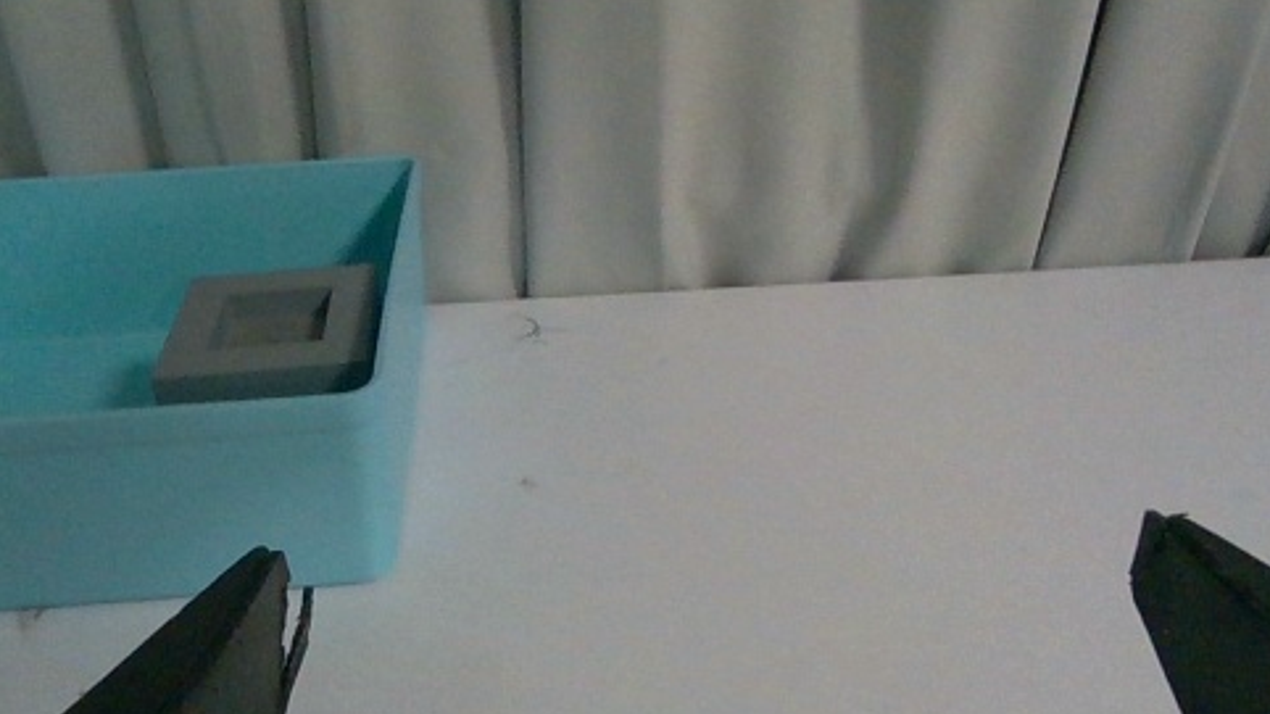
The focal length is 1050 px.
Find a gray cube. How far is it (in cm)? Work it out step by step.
Pixel: (288, 333)
Edge pixels: (166, 340), (376, 326)
Apparent span = √((376 − 166)² + (340 − 326)²) = 210 px
Real span ≈ 9.1 cm
Distance from the camera = focal length × real span / apparent span = 1050 × 9.1 / 210 = 45.5 cm
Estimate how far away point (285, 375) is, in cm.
44.0
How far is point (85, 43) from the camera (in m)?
0.547
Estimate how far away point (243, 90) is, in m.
0.560
